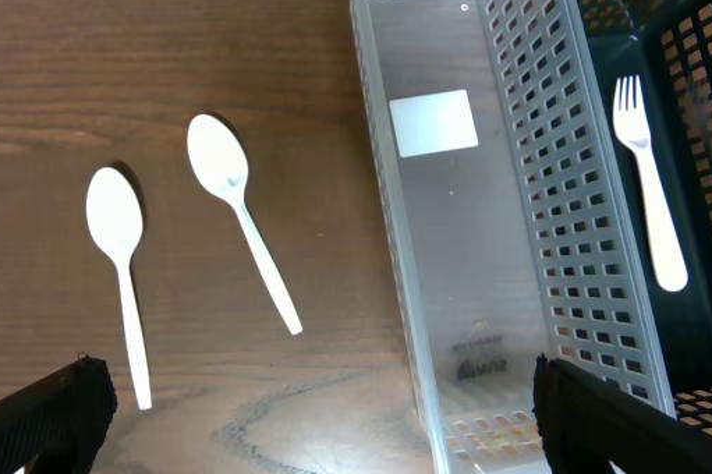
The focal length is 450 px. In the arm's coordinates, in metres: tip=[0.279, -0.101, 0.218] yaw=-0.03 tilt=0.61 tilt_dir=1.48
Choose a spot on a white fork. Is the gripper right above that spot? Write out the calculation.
White fork: pixel (629, 113)
Where the gripper would land: (301, 321)
Error right in the picture ~ 0.242 m
Error up in the picture ~ 0.155 m
Picture right, in the arm's axes = (cos(yaw), sin(yaw)) = (cos(-0.03), sin(-0.03)) = (1.000, -0.030)
Picture up, in the arm's axes = (-sin(yaw), cos(yaw)) = (0.030, 1.000)
Move = error right * picture right + error up * picture up = 0.242 * (1.000, -0.030) + 0.155 * (0.030, 1.000) = (0.247, 0.148) m
New position = tip + move = (0.279, -0.101) + (0.247, 0.148) = (0.526, 0.047) m
Distance to move = sqrt(0.247**2 + 0.148**2) = 0.288 m
Lined up (within 0.02 m)? 0.288 >= 0.02, so no
